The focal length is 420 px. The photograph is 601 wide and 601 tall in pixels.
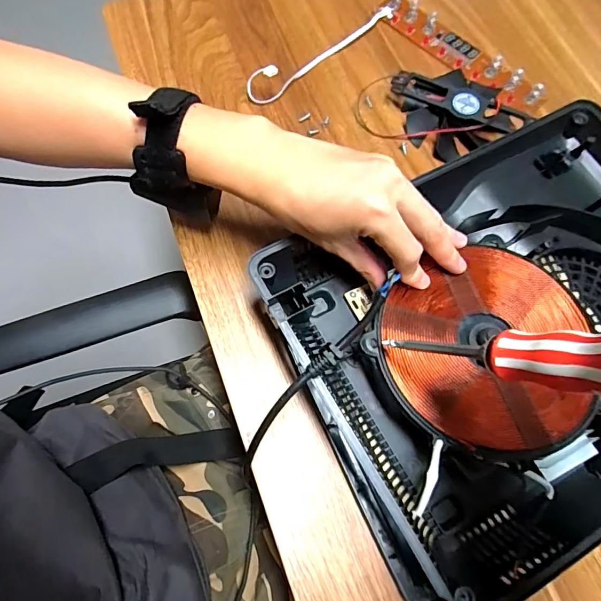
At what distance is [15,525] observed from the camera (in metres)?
0.279

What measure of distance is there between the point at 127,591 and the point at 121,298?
0.896 ft

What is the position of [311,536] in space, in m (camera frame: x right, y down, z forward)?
(0.008, 0.172, 0.303)

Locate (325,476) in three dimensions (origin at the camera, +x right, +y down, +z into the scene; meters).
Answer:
(0.018, 0.134, 0.321)

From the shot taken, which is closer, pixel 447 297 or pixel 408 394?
pixel 408 394

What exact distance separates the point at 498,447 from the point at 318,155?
226mm

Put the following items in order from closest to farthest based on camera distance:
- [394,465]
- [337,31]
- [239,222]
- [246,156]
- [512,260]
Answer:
1. [246,156]
2. [394,465]
3. [512,260]
4. [239,222]
5. [337,31]

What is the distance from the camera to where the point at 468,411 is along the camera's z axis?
300 mm

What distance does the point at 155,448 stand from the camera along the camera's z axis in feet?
1.331

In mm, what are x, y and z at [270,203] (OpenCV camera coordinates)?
(-21, -65, 290)

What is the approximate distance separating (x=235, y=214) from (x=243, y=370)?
0.147m

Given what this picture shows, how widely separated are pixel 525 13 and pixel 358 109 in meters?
0.251

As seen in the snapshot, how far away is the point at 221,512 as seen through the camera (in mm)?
408

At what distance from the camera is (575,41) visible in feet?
1.745

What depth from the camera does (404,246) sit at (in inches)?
11.24

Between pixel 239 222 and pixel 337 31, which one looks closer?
pixel 239 222

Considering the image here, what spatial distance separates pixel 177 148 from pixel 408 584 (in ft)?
1.112

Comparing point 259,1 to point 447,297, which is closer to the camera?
point 447,297

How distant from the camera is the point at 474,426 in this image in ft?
0.968

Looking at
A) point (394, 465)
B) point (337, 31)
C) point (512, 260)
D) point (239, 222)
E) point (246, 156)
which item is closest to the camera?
point (246, 156)

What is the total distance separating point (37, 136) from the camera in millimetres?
262

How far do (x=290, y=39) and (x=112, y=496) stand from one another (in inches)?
19.95

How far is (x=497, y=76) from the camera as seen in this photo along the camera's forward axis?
19.01 inches
